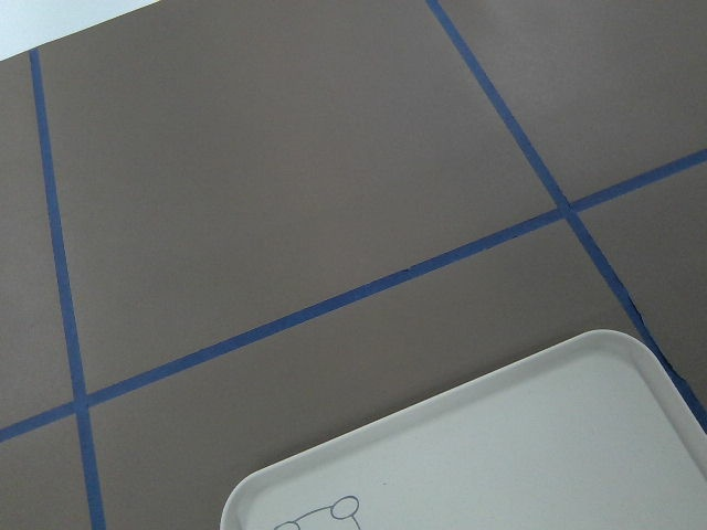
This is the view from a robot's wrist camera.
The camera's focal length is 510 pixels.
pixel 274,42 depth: 50.9 cm.
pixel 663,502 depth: 31.6 cm.
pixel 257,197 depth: 44.1 cm.
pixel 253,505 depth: 34.3 cm.
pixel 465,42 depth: 48.0 cm.
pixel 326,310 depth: 39.4 cm.
